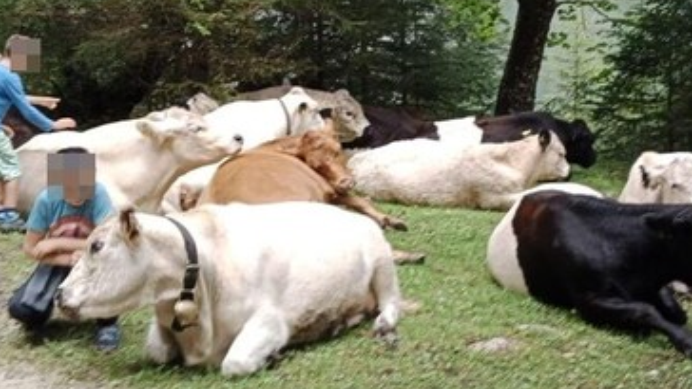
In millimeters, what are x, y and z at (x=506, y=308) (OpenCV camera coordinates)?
(1096, 776, 6827)

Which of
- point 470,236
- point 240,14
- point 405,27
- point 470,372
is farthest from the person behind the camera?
point 405,27

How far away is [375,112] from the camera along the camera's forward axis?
14.2 meters

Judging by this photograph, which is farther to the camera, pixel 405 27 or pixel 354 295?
pixel 405 27

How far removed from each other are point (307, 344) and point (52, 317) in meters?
1.70

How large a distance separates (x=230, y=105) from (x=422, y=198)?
2.51m

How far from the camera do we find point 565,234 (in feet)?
22.6

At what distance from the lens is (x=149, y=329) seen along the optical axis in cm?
601

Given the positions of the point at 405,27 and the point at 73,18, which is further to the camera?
the point at 405,27

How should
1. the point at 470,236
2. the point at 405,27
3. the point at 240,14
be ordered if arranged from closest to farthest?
the point at 470,236 → the point at 240,14 → the point at 405,27

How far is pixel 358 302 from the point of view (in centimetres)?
630

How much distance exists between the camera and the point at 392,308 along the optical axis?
6348 millimetres

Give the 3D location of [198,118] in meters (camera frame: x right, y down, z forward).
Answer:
(-1.31, -0.67, 8.66)

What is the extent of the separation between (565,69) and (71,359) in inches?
691

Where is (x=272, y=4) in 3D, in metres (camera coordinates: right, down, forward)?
(-0.98, -2.54, 13.05)

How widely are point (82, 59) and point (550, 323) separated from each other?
885 centimetres

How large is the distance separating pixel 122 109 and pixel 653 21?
28.2 feet

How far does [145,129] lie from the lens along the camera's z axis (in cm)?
841

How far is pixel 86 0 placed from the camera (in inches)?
484

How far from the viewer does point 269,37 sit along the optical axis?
14395mm

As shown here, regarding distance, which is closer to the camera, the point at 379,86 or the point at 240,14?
the point at 240,14

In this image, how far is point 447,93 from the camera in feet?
55.3

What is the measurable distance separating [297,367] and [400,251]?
289cm
